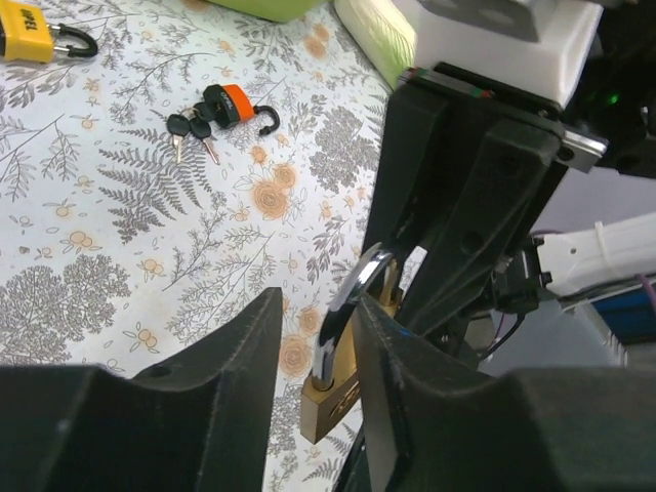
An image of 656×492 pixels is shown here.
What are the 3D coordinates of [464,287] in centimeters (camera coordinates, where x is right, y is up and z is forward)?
(6.7, -1.8, 18.7)

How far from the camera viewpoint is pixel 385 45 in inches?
24.35

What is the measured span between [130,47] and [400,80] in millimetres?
360

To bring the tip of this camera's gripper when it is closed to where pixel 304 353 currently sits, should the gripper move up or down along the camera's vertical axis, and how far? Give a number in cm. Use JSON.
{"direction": "down", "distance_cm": 8.8}

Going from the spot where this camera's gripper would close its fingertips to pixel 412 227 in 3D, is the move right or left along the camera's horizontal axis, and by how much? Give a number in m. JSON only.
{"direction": "right", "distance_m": 0.044}

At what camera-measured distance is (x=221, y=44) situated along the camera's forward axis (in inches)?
18.89

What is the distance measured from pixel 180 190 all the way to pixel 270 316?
12.21 inches

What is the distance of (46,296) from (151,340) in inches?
3.27

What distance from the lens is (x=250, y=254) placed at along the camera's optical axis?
41.2 centimetres

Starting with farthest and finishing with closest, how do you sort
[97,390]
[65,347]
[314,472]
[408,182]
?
[314,472] > [65,347] > [408,182] > [97,390]

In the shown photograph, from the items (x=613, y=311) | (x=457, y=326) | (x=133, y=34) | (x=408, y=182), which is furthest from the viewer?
(x=613, y=311)

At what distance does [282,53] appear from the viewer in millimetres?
538

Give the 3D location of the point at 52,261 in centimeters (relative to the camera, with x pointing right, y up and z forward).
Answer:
(-20.6, -0.9, 30.6)

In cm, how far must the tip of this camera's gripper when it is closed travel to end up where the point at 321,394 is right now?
3.7

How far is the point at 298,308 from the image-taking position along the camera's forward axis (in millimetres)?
426

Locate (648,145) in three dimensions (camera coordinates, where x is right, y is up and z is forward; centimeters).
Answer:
(16.7, 5.3, 20.1)

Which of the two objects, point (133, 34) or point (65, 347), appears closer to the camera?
point (65, 347)

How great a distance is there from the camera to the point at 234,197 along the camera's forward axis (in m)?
0.42

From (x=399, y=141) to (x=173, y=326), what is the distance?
10.53 inches

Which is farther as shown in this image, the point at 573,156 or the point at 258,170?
the point at 258,170

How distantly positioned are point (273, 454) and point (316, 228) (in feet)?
1.34

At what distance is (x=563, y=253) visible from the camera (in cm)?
46.3

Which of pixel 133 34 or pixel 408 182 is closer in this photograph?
pixel 408 182

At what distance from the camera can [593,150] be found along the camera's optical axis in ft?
0.45

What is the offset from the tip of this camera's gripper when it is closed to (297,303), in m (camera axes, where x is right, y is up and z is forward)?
(-0.022, -0.039, 0.277)

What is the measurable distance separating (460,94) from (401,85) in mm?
23

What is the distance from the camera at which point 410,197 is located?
165 mm
